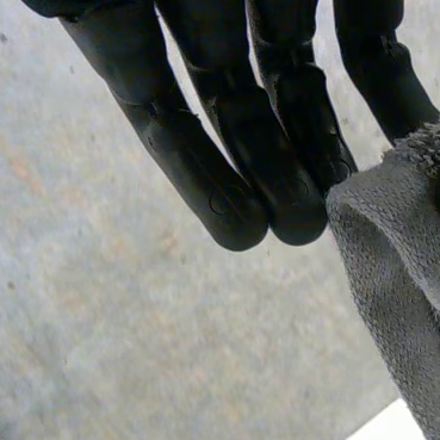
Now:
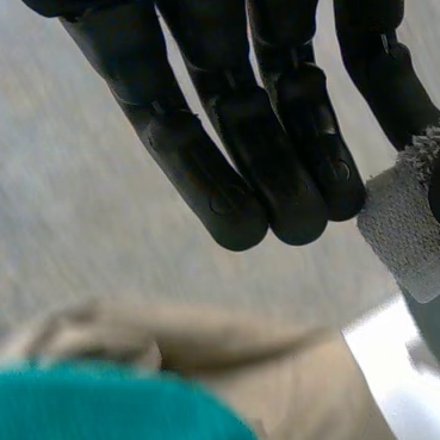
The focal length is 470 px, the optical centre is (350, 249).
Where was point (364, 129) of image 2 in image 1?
[332, 304]
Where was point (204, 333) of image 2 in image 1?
out of view
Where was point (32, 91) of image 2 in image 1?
[90, 302]
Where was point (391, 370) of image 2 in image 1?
out of view
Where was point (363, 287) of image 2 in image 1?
[337, 421]
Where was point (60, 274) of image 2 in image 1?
[105, 434]
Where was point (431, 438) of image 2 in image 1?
out of view
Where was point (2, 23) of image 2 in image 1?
[71, 258]
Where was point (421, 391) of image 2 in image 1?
out of view
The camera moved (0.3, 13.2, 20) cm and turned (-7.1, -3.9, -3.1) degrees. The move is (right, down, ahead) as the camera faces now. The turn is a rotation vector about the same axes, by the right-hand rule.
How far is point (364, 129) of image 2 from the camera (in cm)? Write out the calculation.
Match in image 1: (332, 304)
Lens distortion: small
With the camera's turn undone = (332, 304) rotated by (7.1, 3.9, 3.1) degrees = (363, 245)
Shift in y = 245 - 129 = 116 px
Pixels from centre = 245 - 249 = -4 px
Depth = (focal length * move down - pixels from centre * move ahead) / shift = (470 * 13.2 - (-4) * 20) / 116 = (6204 - (-80)) / 116 = 6284 / 116 = 54.2 cm
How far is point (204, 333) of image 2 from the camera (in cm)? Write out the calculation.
Match in image 1: out of view, so can't triangulate
Depth ~ 29.3 cm
